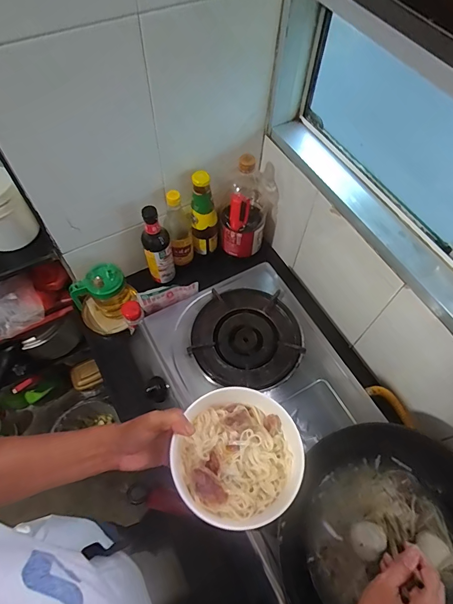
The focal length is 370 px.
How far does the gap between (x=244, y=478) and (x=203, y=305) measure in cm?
46.4

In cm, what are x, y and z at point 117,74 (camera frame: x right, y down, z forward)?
(-20.4, -42.5, 69.6)

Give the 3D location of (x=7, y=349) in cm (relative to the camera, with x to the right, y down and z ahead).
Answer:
(-71.6, 15.5, 121.4)

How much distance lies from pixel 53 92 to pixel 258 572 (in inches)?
54.20

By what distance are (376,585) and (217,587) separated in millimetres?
955

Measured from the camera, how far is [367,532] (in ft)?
1.860

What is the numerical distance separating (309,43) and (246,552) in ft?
4.467

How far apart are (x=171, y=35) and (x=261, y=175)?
370 mm

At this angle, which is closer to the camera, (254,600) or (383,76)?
(383,76)

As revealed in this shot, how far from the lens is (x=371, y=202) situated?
0.703 m

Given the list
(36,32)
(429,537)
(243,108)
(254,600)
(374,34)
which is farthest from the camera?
(254,600)

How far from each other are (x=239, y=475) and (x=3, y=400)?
4.121ft

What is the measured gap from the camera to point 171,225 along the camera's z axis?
0.900 meters

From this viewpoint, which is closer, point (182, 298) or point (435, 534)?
point (435, 534)

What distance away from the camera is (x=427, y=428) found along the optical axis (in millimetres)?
753

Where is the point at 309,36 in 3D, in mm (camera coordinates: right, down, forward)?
(150, -482, 674)

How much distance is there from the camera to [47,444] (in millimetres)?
444

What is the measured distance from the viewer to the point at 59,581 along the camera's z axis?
0.292 metres

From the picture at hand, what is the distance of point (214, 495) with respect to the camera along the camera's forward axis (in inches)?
16.75

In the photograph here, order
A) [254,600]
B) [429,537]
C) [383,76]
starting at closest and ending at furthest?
[429,537] → [383,76] → [254,600]

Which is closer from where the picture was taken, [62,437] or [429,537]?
[62,437]

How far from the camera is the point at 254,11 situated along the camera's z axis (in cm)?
68.9

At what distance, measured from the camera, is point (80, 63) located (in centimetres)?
63.6
